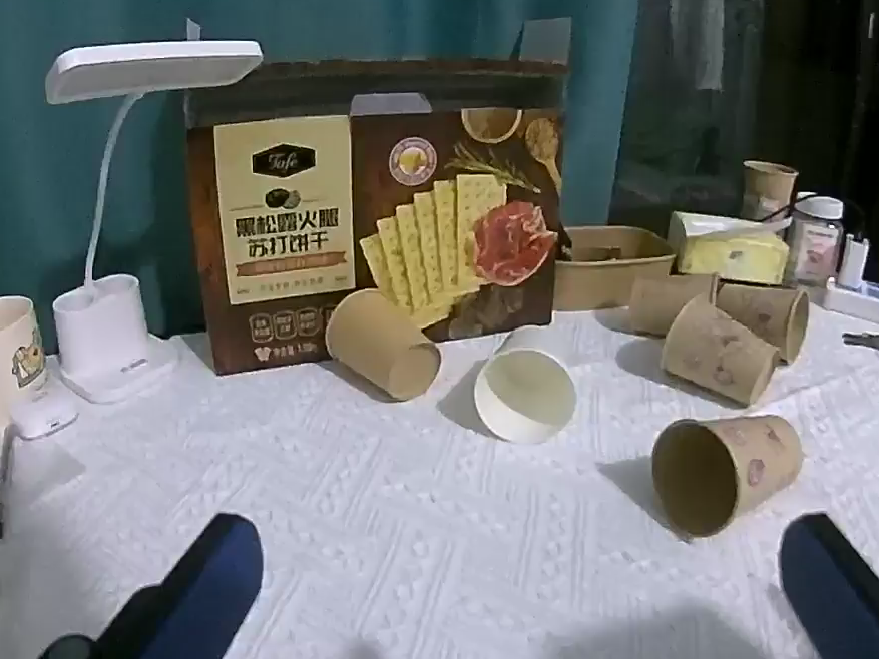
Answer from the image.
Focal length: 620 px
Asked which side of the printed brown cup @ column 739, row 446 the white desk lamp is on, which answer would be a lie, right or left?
right

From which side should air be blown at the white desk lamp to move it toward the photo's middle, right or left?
left

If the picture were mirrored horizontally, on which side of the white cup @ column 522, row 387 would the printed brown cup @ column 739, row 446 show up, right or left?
left

